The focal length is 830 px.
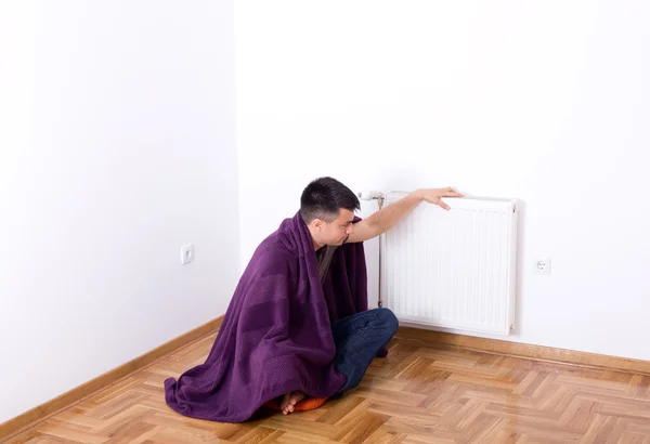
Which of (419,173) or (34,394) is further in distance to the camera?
(419,173)

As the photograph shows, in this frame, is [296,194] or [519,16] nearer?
[519,16]

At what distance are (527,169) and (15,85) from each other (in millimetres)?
2110

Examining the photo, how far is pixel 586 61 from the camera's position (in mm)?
3418

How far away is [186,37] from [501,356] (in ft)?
6.81

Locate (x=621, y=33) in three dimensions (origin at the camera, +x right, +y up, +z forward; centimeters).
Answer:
(120, 76, 333)

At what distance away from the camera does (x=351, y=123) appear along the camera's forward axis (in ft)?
13.0

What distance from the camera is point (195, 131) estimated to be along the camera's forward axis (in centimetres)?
397

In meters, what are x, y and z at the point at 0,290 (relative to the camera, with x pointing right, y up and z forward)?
(-1.16, -0.25, 2.96)

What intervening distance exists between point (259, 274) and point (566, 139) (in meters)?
1.43

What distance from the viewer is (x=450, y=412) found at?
314cm

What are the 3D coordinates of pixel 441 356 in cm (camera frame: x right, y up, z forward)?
(53, -62, 377)

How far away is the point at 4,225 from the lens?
2959mm

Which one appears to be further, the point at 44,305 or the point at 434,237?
the point at 434,237

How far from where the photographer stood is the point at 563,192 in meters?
3.54

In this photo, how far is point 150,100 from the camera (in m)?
3.65

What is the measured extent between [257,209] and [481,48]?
4.68 feet

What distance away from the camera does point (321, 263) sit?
136 inches

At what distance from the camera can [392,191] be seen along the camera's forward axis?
390cm

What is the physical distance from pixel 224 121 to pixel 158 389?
1429 mm

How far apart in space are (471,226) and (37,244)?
1804 millimetres
